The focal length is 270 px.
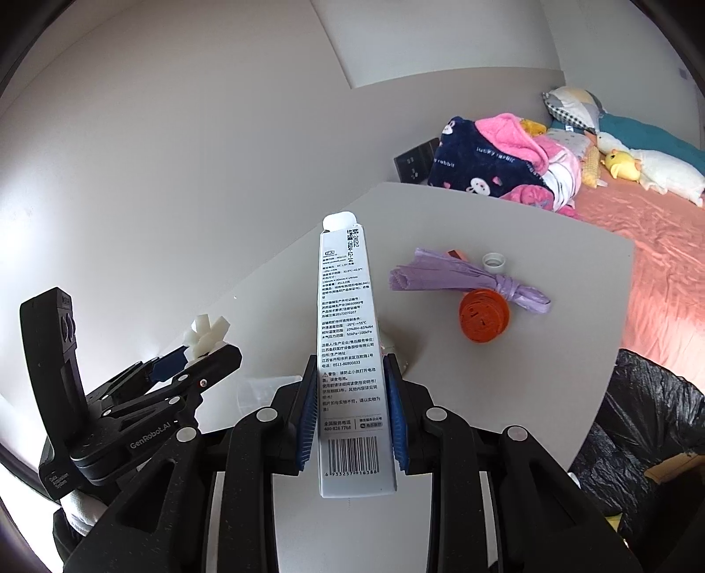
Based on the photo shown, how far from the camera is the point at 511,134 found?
0.41m

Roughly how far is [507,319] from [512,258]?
0.368 ft

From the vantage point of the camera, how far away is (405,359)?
0.23 m

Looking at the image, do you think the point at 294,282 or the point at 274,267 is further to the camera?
the point at 274,267

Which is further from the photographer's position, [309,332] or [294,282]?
[294,282]

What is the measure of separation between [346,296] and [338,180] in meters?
0.42

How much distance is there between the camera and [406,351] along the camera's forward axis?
242 mm

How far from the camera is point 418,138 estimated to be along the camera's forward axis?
1.835 ft

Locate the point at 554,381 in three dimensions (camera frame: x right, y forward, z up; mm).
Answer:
(160, 164, -66)

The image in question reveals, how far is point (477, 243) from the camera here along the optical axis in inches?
12.12

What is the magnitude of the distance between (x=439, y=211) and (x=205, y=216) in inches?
14.42

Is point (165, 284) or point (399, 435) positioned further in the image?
point (165, 284)

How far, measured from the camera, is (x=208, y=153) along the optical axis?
1.076ft

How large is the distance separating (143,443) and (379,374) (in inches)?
4.74

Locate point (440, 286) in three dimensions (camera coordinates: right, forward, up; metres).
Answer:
(0.067, 0.200, 0.009)

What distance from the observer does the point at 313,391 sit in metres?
0.10

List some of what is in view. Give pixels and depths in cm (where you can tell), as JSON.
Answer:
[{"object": "long white carton", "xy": [348, 353], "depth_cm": 11.0}, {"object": "small white cap", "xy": [494, 262], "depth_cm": 24.4}, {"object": "black trash bag", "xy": [639, 410]}, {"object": "orange round lid", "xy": [483, 318], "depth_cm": 19.6}, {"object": "purple knotted bag", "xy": [458, 280], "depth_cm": 20.5}, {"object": "pink sheet", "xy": [661, 247]}]

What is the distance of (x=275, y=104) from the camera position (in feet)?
1.16
